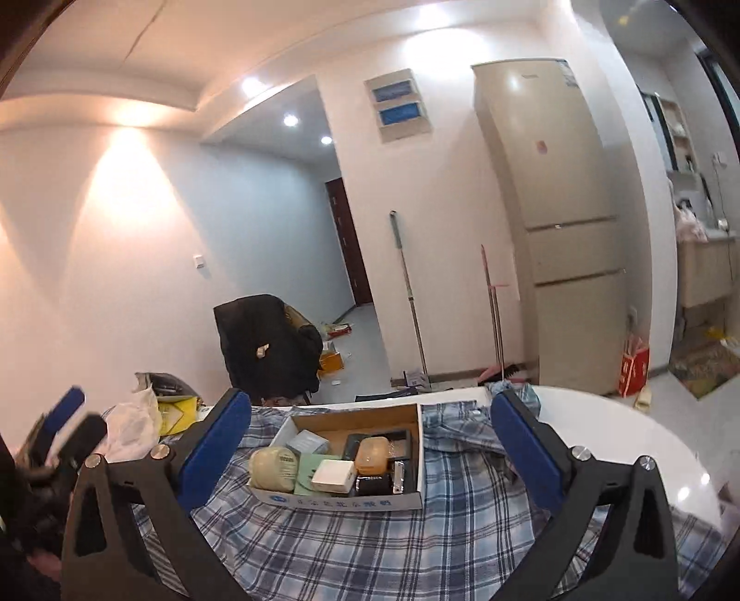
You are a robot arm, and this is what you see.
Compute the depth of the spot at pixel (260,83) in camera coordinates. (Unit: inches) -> approximately 60.3 inches
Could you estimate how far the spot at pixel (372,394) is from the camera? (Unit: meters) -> approximately 1.991 meters
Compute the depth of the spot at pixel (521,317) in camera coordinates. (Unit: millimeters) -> approximately 1583 millimeters
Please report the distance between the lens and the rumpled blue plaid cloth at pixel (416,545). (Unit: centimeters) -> approximately 22.6 centimeters
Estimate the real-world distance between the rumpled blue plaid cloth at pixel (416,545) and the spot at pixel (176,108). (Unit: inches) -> approximately 100.7 inches
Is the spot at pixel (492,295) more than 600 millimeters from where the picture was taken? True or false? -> true
